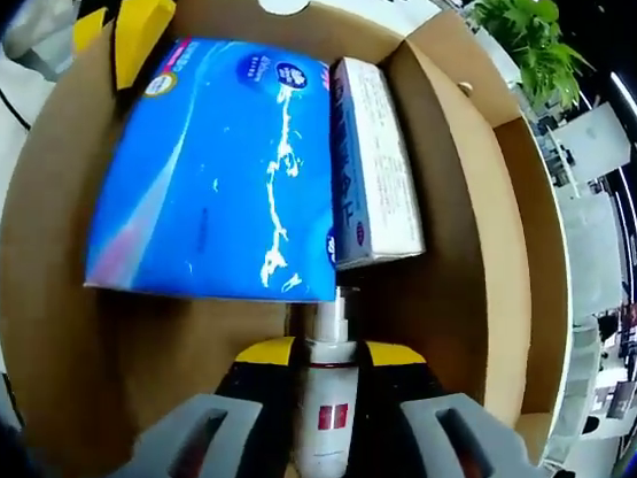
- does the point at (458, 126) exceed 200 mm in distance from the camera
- no
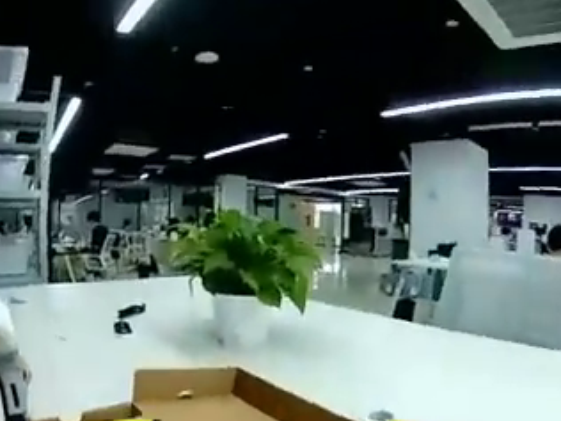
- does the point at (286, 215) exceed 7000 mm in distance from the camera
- no
